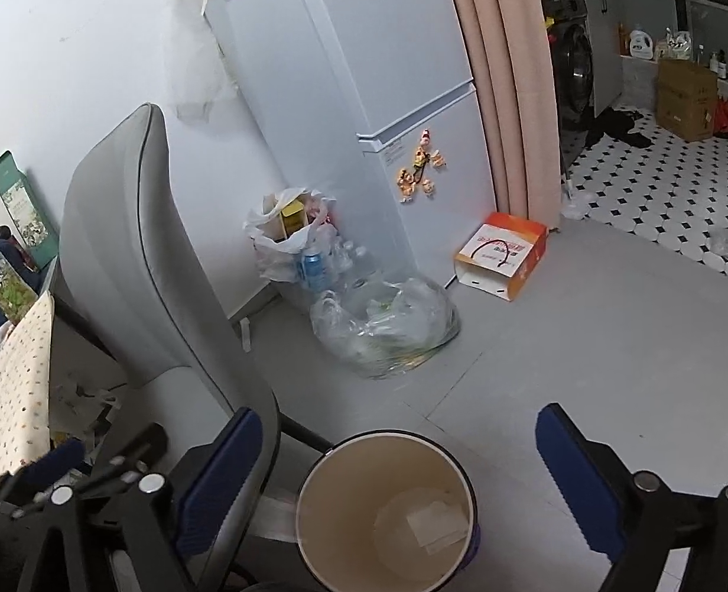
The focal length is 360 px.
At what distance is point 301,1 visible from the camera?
56.1cm

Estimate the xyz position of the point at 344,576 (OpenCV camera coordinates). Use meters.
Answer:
(-0.037, 0.391, 0.398)

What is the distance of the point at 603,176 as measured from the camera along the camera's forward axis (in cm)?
131.2

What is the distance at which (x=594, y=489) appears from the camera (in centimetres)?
6.4

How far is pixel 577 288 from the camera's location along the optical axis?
986 mm

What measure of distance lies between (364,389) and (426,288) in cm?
36.7

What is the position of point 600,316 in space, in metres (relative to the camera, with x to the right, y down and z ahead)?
(0.682, 0.057, 0.893)

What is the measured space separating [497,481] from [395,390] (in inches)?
14.95

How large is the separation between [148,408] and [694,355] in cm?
135.6

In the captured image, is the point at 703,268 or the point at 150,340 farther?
the point at 703,268

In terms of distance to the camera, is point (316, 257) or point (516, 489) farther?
point (316, 257)

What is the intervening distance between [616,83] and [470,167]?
1694mm

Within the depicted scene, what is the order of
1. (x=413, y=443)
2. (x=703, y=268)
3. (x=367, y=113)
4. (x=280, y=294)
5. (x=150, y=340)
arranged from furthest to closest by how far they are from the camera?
(x=280, y=294) → (x=703, y=268) → (x=367, y=113) → (x=150, y=340) → (x=413, y=443)

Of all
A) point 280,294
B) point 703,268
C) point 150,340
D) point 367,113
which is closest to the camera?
point 150,340

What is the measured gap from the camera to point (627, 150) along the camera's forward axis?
4.590 feet

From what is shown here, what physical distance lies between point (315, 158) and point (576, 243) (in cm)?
91.5

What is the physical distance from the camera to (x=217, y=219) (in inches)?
45.80

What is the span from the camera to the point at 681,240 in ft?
3.064

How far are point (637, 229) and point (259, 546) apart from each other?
1.611 meters

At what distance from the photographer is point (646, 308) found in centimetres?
84.1

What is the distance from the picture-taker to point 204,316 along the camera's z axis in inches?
16.42

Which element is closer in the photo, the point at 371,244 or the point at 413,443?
the point at 413,443

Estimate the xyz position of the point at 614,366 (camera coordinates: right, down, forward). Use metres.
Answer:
(0.654, 0.185, 0.778)
